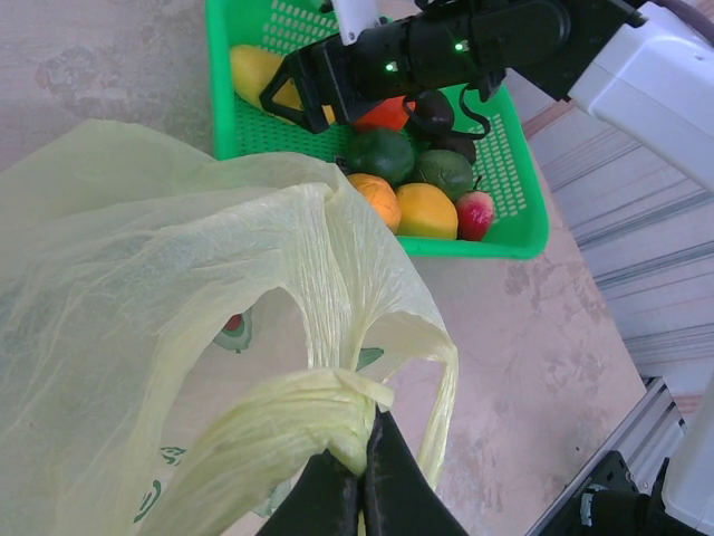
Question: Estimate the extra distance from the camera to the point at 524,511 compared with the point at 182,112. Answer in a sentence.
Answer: The gap is 2.5in.

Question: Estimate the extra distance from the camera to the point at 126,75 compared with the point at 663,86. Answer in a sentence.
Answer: The gap is 5.7in.

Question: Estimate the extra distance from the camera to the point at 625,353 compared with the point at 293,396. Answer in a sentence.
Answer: The gap is 23.0in.

